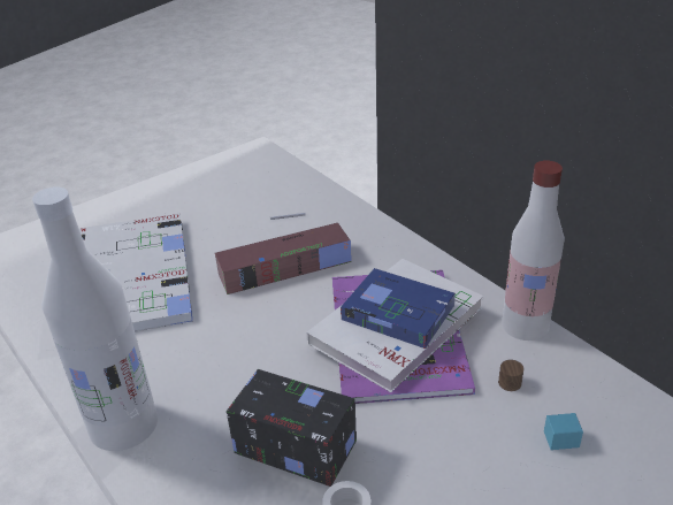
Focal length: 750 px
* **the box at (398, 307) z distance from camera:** 92 cm.
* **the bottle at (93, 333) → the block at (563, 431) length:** 49 cm.
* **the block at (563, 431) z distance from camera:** 78 cm.
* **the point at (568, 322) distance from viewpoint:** 135 cm.
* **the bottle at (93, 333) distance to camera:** 73 cm.
